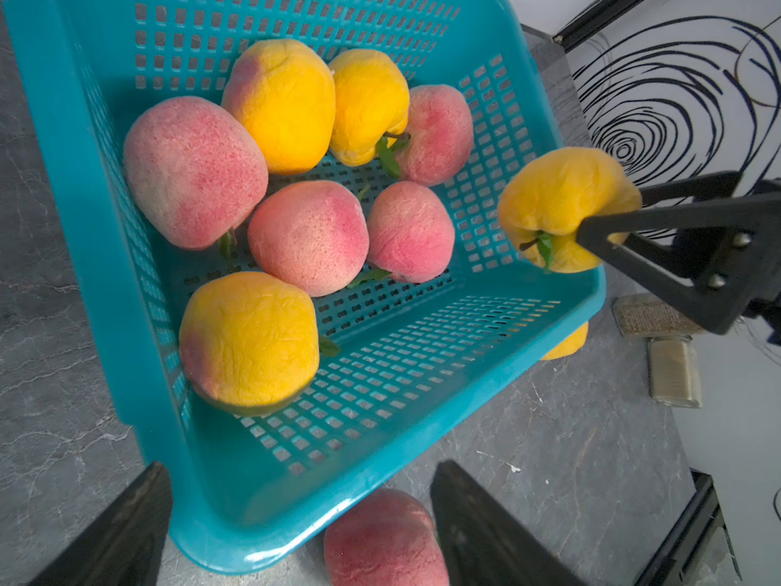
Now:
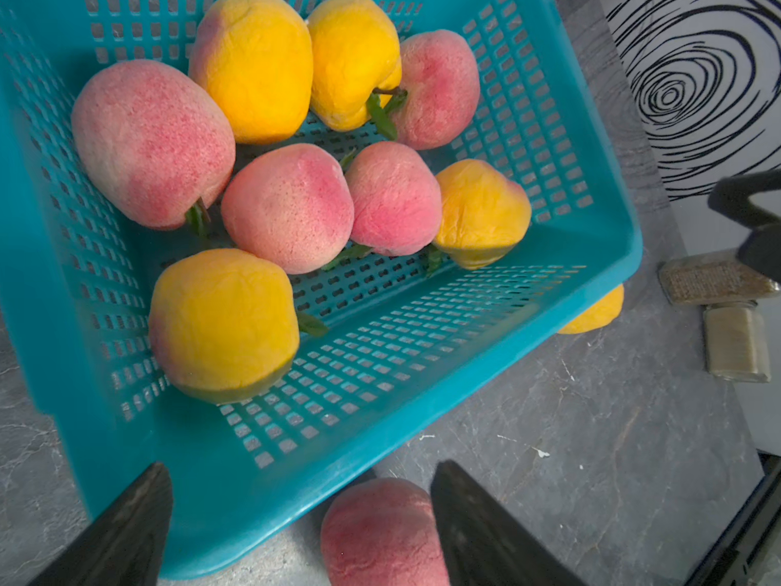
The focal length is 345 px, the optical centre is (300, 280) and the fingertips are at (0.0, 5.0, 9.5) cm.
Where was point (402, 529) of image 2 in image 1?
[402, 536]
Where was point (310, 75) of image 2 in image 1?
[333, 119]
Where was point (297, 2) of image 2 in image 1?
[320, 50]
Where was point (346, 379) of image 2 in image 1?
[359, 397]
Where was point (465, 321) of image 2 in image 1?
[461, 347]
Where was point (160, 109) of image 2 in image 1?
[212, 146]
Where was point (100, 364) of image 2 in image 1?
[167, 374]
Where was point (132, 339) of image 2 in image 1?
[174, 354]
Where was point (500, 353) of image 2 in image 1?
[495, 377]
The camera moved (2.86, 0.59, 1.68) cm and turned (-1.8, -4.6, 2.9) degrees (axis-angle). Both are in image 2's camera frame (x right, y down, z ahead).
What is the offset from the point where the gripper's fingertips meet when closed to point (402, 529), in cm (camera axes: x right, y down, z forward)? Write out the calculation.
In image 1: (402, 536)
Lens distortion: small
Corrected for the turn = (402, 536) rotated by (1.8, 4.6, -2.9) degrees = (443, 520)
Shift in x = 443 - 402 = 41 px
Pixels from centre = 443 - 300 = 143 px
Depth = (focal length * move right - pixels from centre * move ahead) / shift = (345 * 2.86 - 143 * 1.68) / 41 = (986.7 - 240.24) / 41 = 746.46 / 41 = 18.2 cm
Right of the camera ≈ 5.4 cm
Down from the camera ≈ 12.3 cm
Offset = (right, down, depth) - fingertips = (5.4, 12.3, 18.2) - (0.0, 5.0, 9.5) = (5.4, 7.3, 8.7) cm
Between the fingers? no
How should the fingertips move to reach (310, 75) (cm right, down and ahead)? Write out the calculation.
In image 1: (333, 119)
Lens distortion: small
Corrected for the turn = (333, 119) rotated by (1.8, 4.6, -2.9) degrees = (353, 102)
Shift in x = 353 - 310 = 43 px
Pixels from centre = 353 - 300 = 53 px
Depth = (focal length * move right - pixels from centre * move ahead) / shift = (345 * 2.86 - 53 * 1.68) / 43 = (986.7 - 89.04) / 43 = 897.66 / 43 = 20.9 cm
Right of the camera ≈ 0.6 cm
Down from the camera ≈ -11.6 cm
Offset = (right, down, depth) - fingertips = (0.6, -11.6, 20.9) - (0.0, 5.0, 9.5) = (0.6, -16.6, 11.4) cm
Between the fingers? no
